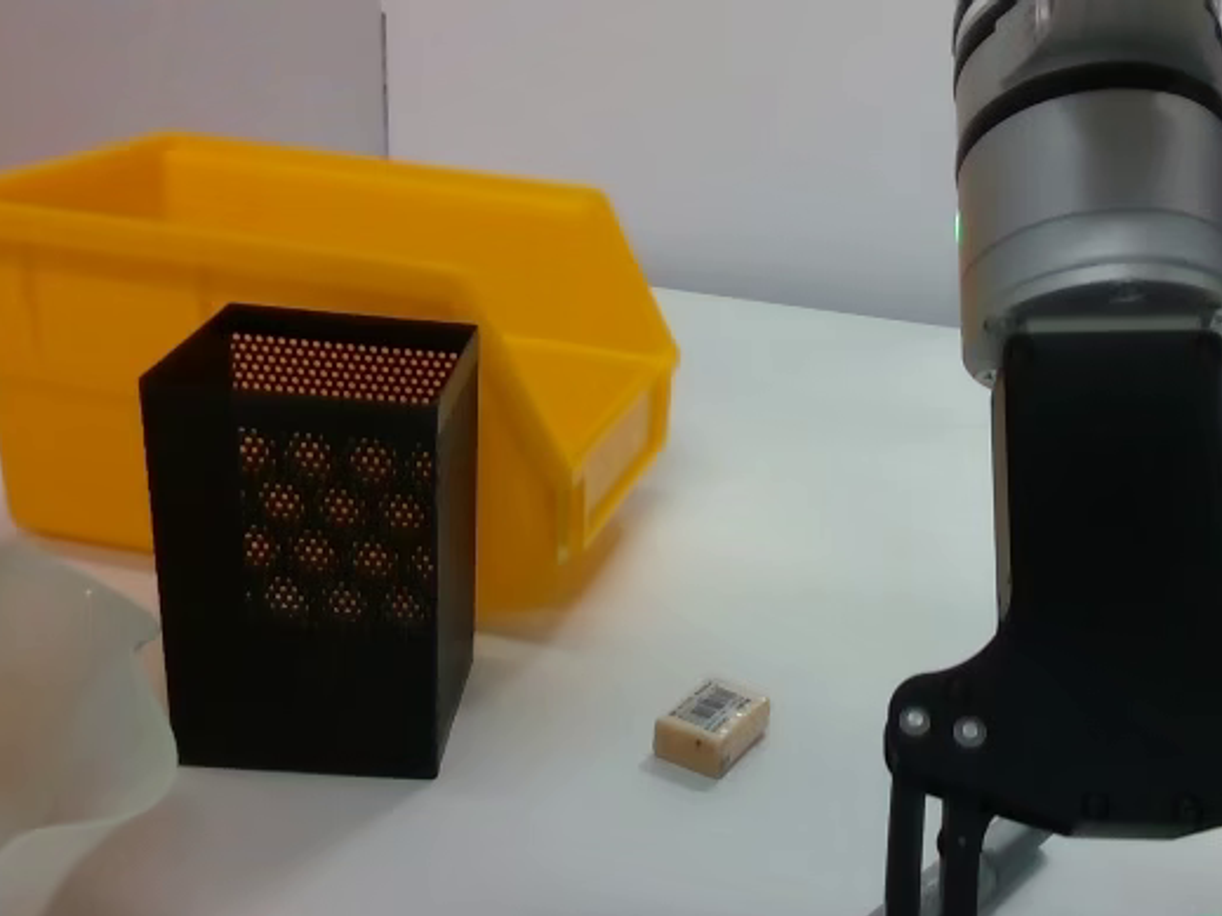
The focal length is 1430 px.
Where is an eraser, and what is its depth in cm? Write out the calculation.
Location: (712, 728)
Opposite edges: (684, 699), (742, 758)
Span in the image = √((742 - 684)² + (758 - 699)²) = 83 px
Real span ≈ 2.4 cm
Distance = focal length · real span / span in the image = 1430 · 2.4 / 83 = 41.3 cm
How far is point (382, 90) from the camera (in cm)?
89.7
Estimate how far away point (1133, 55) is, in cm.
25.6
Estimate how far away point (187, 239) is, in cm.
43.5
